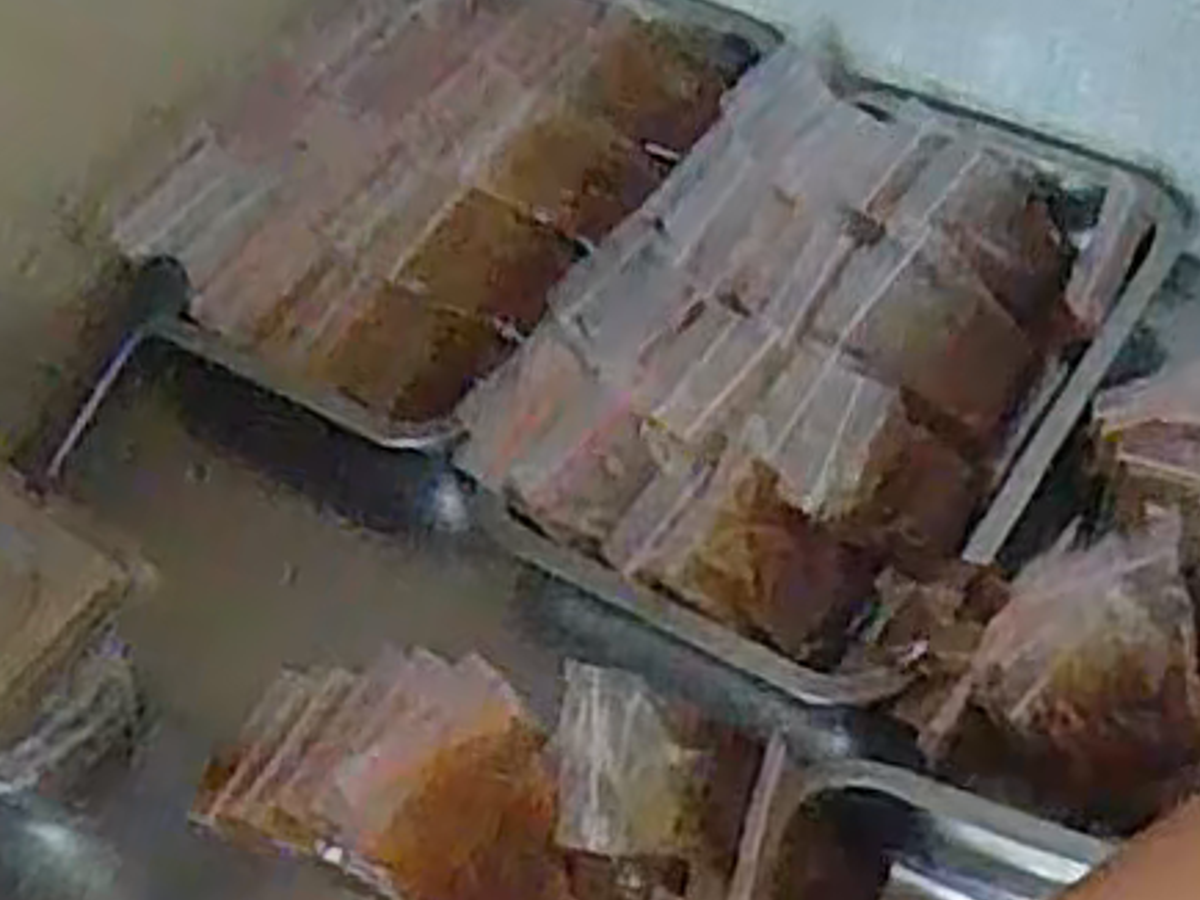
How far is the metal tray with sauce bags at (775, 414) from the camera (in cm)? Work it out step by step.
Edges: (964, 106), (650, 627)
Real size ≈ 27.3 cm
Size in the image = √((964 − 650)² + (627 − 106)²) = 608 px
Focal length ≈ 1680 px
Distance = focal length × real size ÷ size in the image = 1680 × 27.3 ÷ 608 = 75.4 cm
